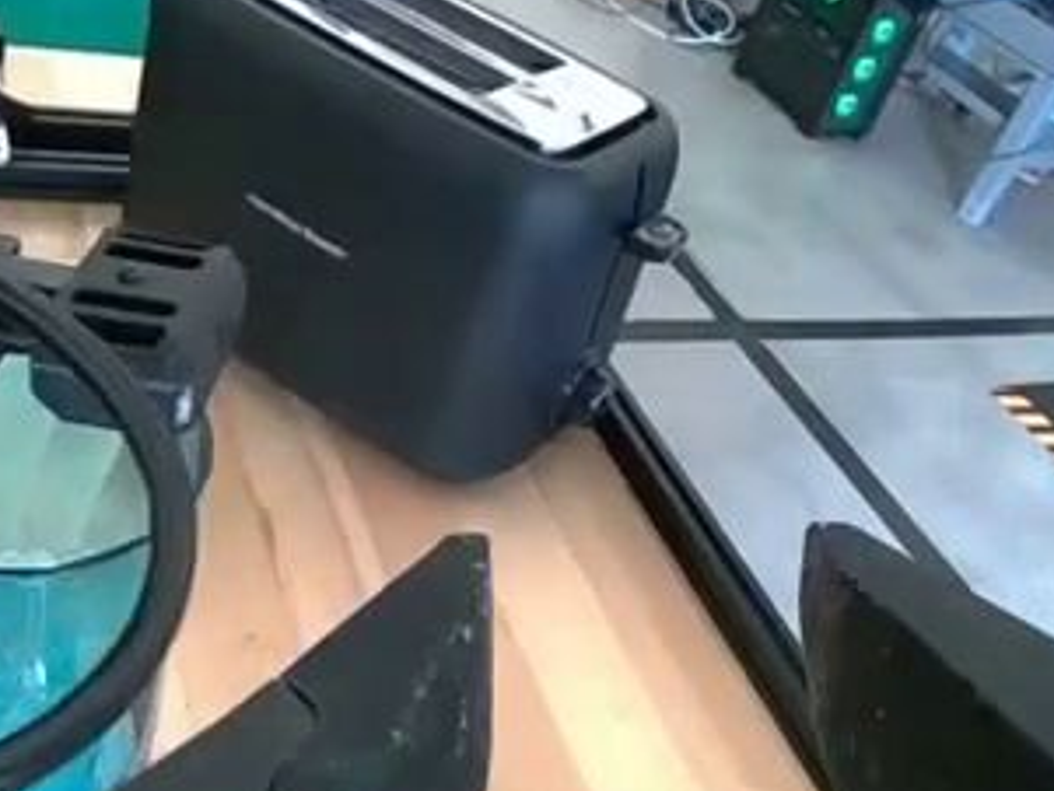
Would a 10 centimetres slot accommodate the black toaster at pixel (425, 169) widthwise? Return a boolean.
false

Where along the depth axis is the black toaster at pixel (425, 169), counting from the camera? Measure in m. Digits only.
0.458

